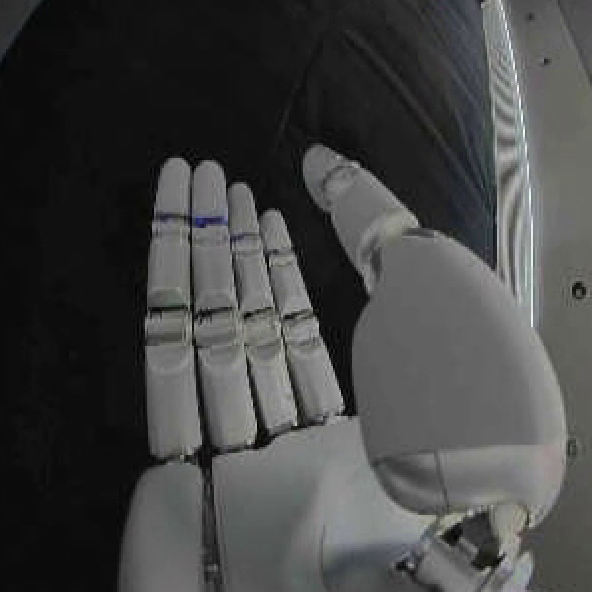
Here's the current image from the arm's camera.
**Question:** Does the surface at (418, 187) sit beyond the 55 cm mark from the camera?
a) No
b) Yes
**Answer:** b

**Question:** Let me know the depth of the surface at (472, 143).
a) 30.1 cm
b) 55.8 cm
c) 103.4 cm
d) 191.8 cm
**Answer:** c

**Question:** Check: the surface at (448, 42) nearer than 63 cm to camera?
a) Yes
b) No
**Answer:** b

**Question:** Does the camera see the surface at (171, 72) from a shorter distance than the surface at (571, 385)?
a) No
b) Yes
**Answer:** b

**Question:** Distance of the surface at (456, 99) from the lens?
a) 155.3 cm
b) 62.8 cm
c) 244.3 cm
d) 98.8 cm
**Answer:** d

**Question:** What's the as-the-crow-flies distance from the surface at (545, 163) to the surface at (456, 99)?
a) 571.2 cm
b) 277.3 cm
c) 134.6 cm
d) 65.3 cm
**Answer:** d

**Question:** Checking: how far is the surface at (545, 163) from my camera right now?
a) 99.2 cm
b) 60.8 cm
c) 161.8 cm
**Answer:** a

